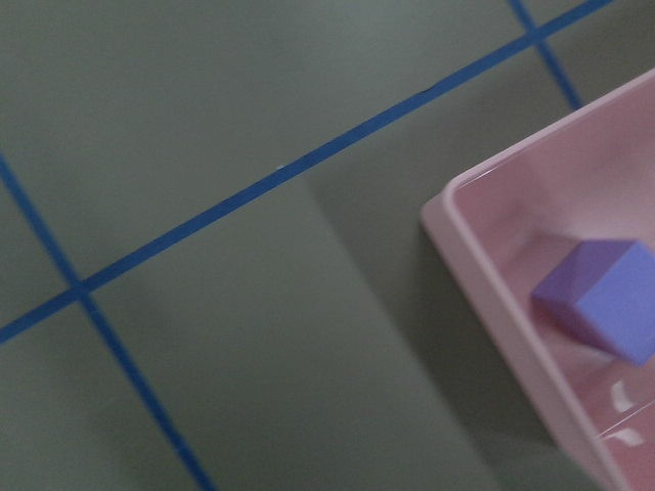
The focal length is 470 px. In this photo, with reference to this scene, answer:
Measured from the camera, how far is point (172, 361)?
360 millimetres

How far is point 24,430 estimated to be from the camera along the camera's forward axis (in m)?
0.35

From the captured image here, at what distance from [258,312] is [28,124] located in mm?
221

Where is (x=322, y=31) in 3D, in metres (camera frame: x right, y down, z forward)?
(-0.004, -0.165, 0.363)

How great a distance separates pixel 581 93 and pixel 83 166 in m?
0.39

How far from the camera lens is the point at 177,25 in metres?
0.36

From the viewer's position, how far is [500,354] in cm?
37.1

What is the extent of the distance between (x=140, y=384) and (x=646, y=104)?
0.45 m

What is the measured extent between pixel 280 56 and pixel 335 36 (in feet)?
0.15

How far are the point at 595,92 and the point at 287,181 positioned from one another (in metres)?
0.25

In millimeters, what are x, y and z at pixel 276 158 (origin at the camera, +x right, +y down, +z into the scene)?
(-39, -68, 362)

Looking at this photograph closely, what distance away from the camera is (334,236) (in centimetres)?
36.5

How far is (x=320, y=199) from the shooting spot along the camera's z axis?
0.36m

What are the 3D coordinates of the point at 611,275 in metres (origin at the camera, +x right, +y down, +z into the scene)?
(0.183, 0.018, 0.306)

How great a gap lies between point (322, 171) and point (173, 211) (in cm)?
11.7

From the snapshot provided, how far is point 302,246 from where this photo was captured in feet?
1.19

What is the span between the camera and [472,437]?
0.37m

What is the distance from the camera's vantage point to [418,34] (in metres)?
0.37
